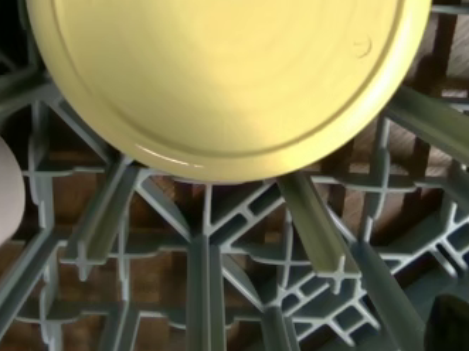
Report the distance the yellow bowl at pixel (228, 6) lies ahead of the fingertips along the gripper's heading. [meters] A rough figure will do. Digits only. 0.04
Verify: TCP axis passes within 0.043 metres of the yellow bowl at pixel (228, 6). (yes/no) no
